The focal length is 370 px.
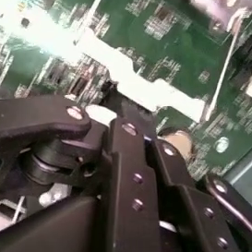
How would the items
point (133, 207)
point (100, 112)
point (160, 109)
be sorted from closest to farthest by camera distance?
1. point (133, 207)
2. point (100, 112)
3. point (160, 109)

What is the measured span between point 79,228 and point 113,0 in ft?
0.418

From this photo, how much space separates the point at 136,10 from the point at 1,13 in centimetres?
6.8

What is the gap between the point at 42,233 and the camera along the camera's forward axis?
7.4cm

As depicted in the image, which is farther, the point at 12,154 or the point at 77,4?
the point at 77,4

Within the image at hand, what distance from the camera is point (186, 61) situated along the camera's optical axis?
0.193 meters

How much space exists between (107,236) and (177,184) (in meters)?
0.043

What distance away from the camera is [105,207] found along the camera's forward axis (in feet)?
0.278

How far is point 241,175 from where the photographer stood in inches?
8.59

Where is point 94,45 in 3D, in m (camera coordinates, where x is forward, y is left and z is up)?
(0.188, 0.016, 0.041)

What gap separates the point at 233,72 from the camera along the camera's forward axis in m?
0.195

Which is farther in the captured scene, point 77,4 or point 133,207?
point 77,4

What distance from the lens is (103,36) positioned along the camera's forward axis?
18.6 centimetres

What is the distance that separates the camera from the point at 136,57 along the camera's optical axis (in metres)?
0.192

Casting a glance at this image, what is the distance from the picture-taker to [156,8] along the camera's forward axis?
18.0cm

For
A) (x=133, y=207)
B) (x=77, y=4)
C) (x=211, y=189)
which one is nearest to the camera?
(x=133, y=207)

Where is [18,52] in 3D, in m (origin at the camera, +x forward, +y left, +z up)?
(0.190, 0.057, 0.038)

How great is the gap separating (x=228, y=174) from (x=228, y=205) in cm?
11.3

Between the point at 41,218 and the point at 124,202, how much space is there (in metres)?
0.019

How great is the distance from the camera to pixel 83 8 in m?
0.179

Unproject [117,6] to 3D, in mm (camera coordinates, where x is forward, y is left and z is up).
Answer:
(179, 4, 58)

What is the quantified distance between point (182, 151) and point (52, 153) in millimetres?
116
